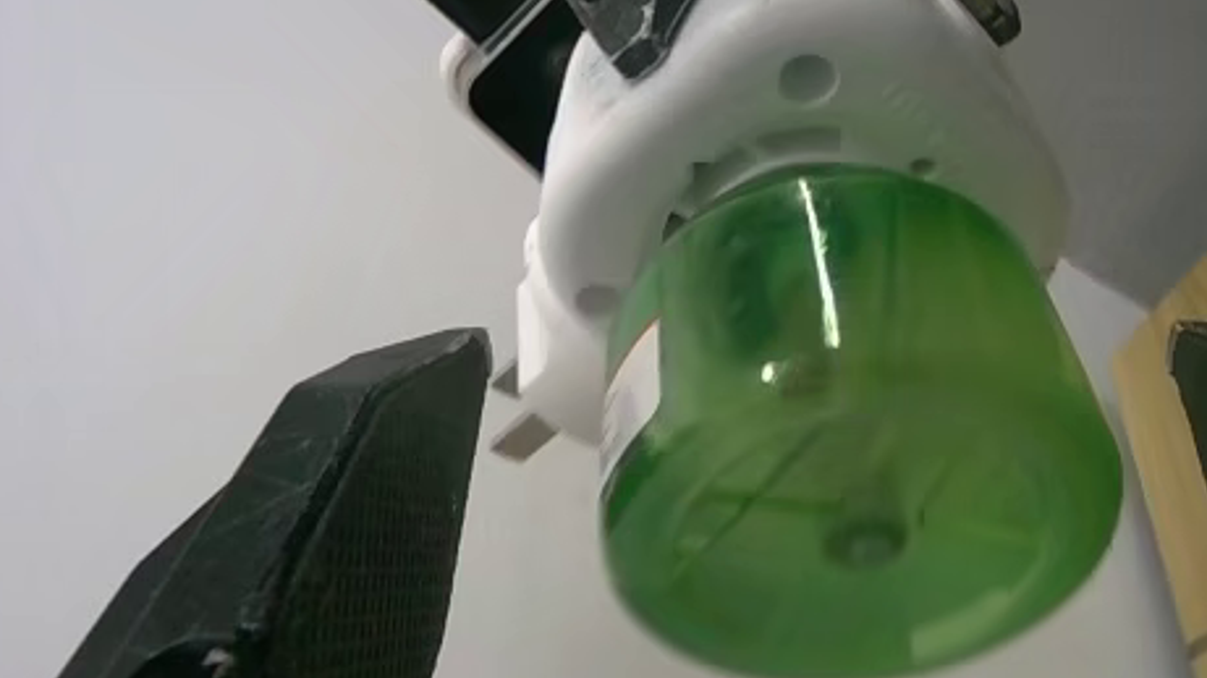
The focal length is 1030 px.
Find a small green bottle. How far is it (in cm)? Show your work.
Pixel: (857, 451)
Endpoints: (606, 424), (1106, 424)
Size in the image = 1106 − 606 = 500 px
True size ≈ 4.5 cm
Distance = focal length × true size / size in the image = 1030 × 4.5 / 500 = 9.3 cm
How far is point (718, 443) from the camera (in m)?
0.09
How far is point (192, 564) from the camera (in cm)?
6.5
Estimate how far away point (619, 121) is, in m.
0.11
